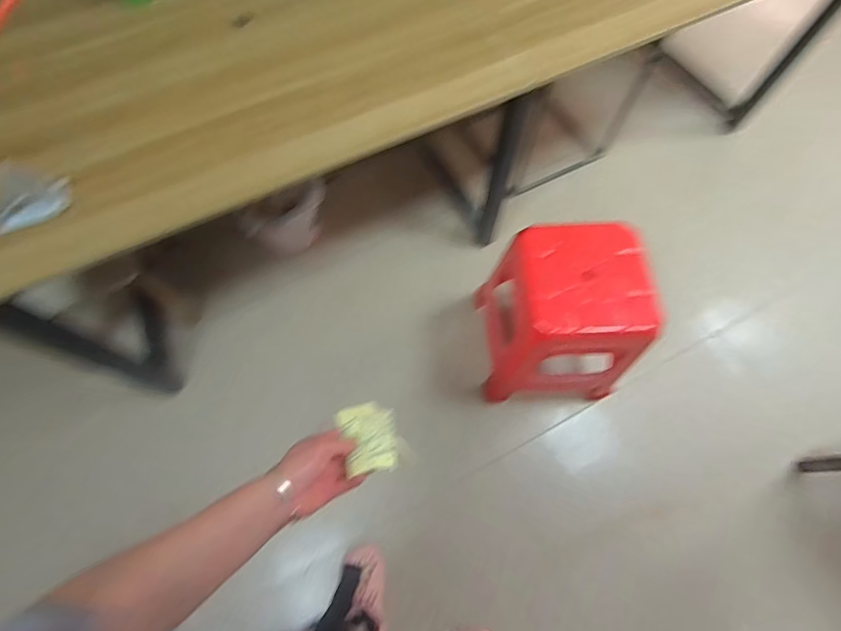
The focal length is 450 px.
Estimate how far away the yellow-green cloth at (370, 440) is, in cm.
55.6
